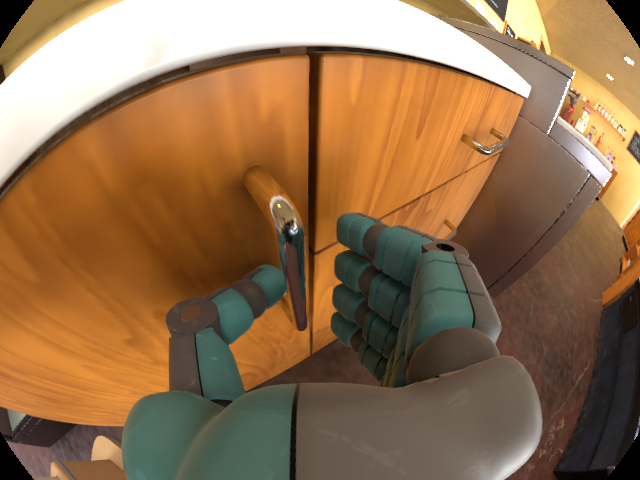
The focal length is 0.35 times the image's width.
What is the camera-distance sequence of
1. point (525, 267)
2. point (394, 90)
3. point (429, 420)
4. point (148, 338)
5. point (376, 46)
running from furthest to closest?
point (525, 267) → point (148, 338) → point (394, 90) → point (376, 46) → point (429, 420)

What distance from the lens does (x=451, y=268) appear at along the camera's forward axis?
0.073 metres

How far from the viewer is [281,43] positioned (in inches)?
2.56

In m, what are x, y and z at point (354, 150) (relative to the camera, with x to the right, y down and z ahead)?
(0.023, -0.061, 0.144)

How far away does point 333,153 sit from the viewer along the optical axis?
13.5 cm

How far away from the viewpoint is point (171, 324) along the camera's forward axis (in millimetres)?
93

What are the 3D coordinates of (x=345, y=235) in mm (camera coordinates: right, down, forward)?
(16, -3, 144)

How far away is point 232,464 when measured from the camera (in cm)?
1.5

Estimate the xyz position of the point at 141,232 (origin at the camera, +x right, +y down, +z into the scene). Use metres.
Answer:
(-0.091, -0.004, 0.089)

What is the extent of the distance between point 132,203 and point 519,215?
2.549ft

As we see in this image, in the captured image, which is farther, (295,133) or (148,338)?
(148,338)

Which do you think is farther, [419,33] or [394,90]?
[394,90]

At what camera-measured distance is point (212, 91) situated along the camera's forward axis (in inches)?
2.71

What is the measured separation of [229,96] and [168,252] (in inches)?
3.52

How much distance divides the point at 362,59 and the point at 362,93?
2.2 centimetres

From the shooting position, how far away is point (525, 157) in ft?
1.275

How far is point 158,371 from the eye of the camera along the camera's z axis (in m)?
0.190

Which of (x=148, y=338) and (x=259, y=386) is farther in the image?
(x=259, y=386)

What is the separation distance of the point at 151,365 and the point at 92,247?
184mm

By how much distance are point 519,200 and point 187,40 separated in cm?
73.8

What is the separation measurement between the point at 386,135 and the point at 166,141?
0.143 meters

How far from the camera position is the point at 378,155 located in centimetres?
16.2

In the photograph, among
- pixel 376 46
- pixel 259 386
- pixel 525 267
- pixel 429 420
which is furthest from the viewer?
pixel 259 386
